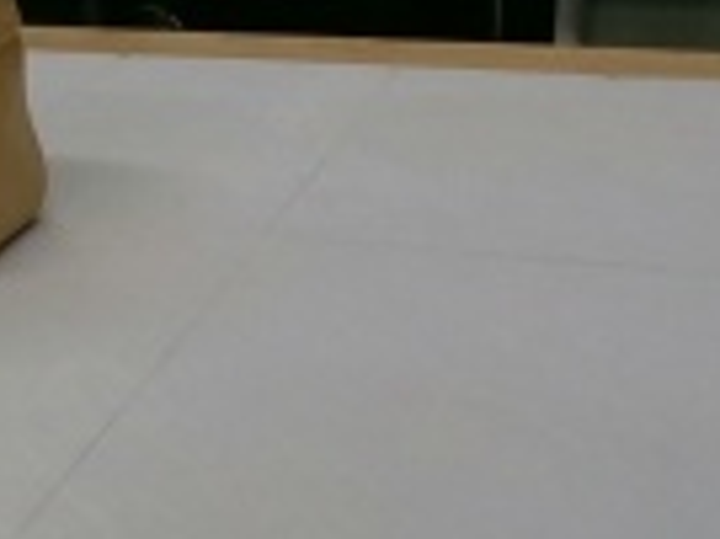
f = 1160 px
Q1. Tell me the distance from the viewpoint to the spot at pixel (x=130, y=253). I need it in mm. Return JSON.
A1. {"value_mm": 323}

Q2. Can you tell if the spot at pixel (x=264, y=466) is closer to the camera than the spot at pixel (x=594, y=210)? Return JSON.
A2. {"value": true}

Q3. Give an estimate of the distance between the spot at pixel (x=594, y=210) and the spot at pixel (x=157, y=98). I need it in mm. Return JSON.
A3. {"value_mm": 183}

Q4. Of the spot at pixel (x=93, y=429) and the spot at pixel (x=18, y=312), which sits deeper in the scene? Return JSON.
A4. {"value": "spot at pixel (x=18, y=312)"}

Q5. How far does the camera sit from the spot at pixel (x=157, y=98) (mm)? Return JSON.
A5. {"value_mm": 441}

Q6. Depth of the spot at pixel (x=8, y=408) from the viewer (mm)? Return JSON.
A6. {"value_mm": 255}

